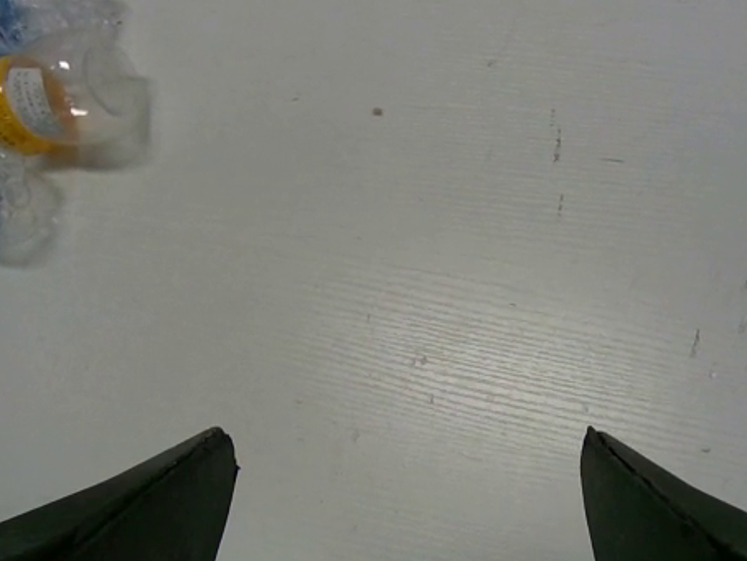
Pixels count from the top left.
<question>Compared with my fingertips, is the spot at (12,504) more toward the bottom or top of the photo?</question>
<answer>bottom</answer>
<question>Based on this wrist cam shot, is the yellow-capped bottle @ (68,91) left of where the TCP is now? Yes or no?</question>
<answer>yes</answer>
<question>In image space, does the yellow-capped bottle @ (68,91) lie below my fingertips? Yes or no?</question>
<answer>no</answer>
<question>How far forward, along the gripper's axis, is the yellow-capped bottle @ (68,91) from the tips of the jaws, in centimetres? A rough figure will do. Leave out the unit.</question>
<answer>29</answer>
